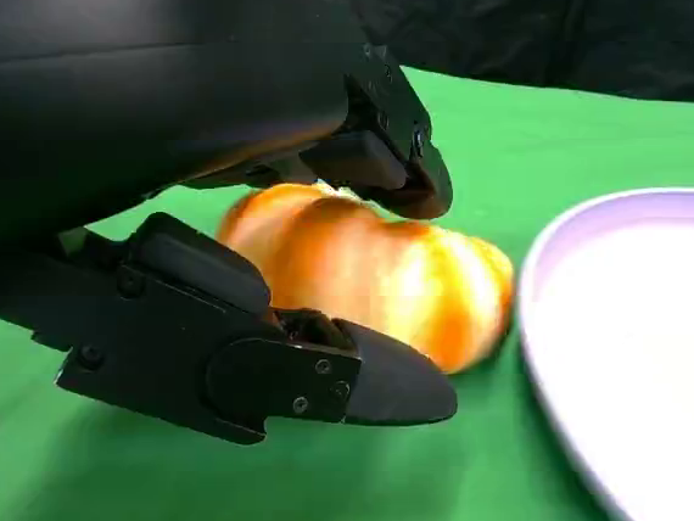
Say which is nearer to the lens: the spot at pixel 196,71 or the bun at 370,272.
the spot at pixel 196,71

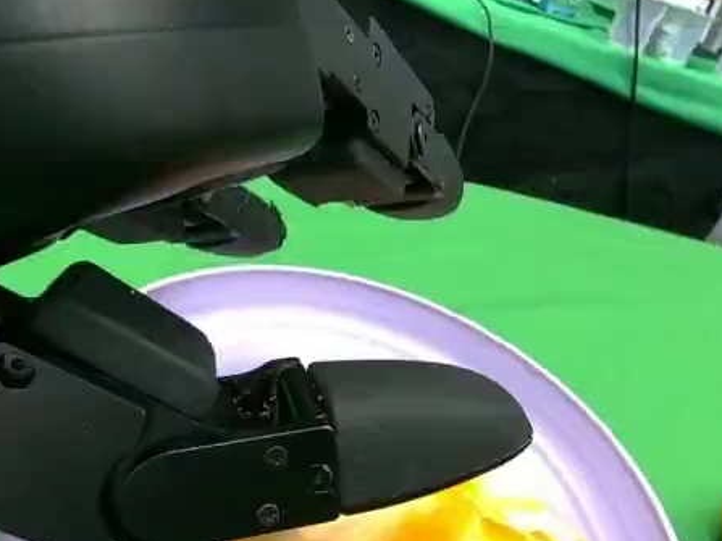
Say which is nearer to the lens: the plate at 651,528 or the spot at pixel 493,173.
the plate at 651,528

